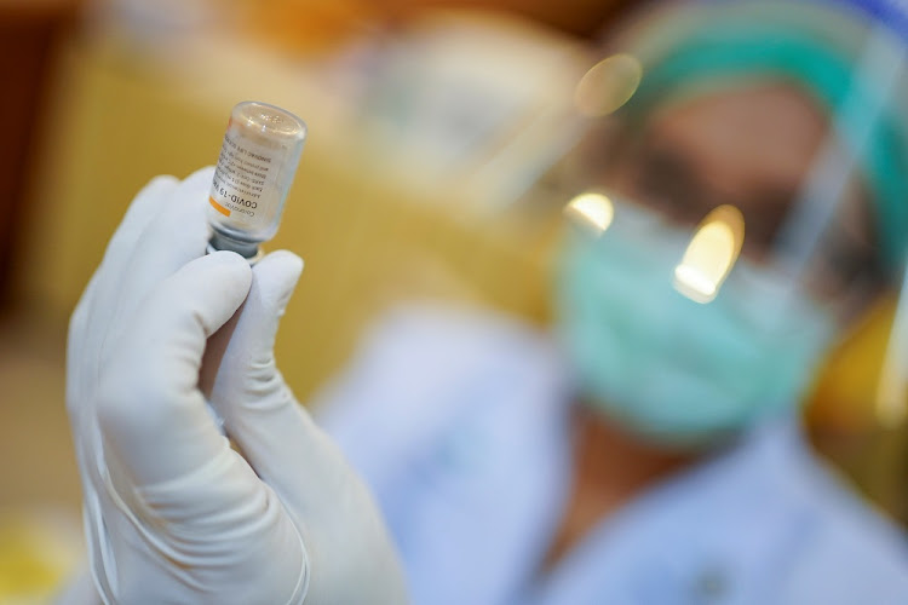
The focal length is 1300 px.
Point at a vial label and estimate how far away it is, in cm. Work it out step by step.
Location: (246, 180)
Endpoints: (235, 124), (250, 229)
Apparent span = sqrt((250 - 235)**2 + (229 - 124)**2) = 106 px
Actual span ~ 2.6 cm
Distance from the camera = focal length * actual span / apparent span = 1300 * 2.6 / 106 = 31.9 cm
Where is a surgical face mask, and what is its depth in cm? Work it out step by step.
Location: (682, 334)
Endpoints: (558, 283), (805, 387)
Apparent span = sqrt((805 - 558)**2 + (387 - 283)**2) = 268 px
Actual span ~ 12.3 cm
Distance from the camera = focal length * actual span / apparent span = 1300 * 12.3 / 268 = 59.7 cm
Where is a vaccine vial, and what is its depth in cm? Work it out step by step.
Location: (253, 177)
Endpoints: (233, 251), (273, 105)
Apparent span = sqrt((273 - 233)**2 + (251 - 105)**2) = 151 px
Actual span ~ 3.7 cm
Distance from the camera = focal length * actual span / apparent span = 1300 * 3.7 / 151 = 31.9 cm
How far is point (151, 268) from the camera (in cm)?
34.3
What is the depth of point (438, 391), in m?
0.693
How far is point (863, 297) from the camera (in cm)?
59.5
